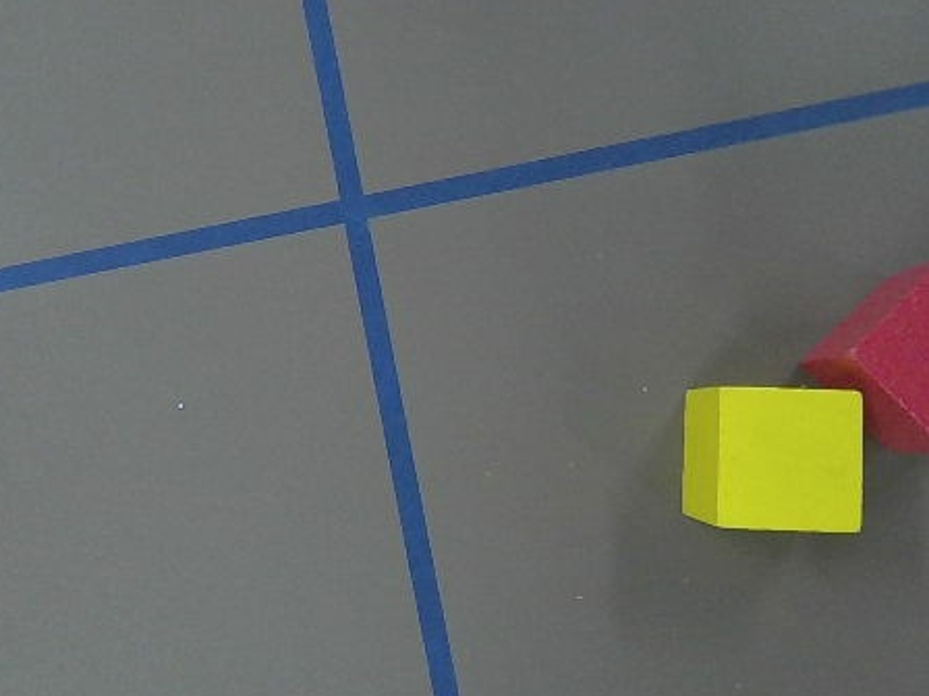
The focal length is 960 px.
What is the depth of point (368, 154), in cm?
40.2
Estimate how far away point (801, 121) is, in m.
0.391
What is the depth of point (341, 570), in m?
0.391
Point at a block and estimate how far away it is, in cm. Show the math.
Pixel: (772, 456)
Edge pixels: (685, 459), (861, 459)
Size in pixels = 861 - 685 = 176 px
Actual size ≈ 6.2 cm
Depth = focal length × actual size / size in pixels = 960 × 6.2 / 176 = 33.8 cm
